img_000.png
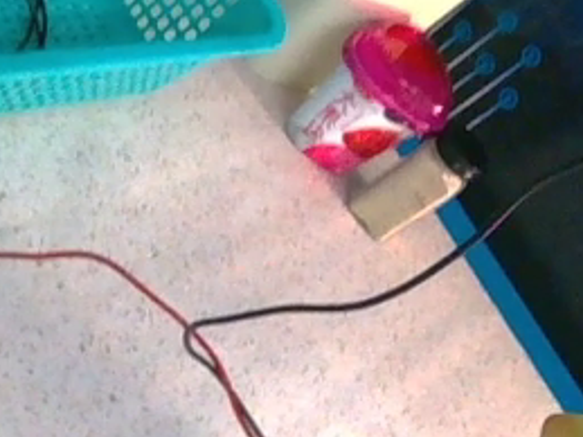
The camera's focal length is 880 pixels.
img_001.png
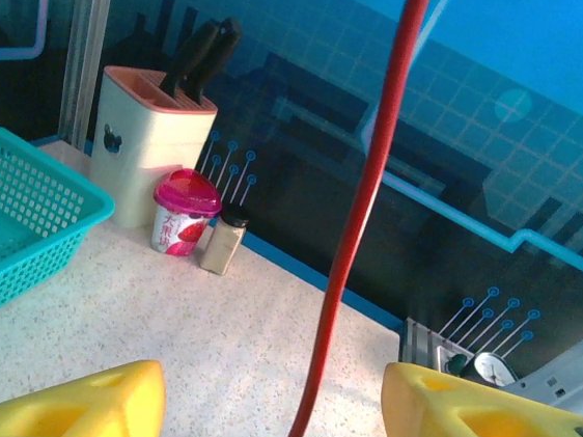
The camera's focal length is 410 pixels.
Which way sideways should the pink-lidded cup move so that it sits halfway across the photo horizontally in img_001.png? right
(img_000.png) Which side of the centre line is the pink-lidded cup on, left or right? right
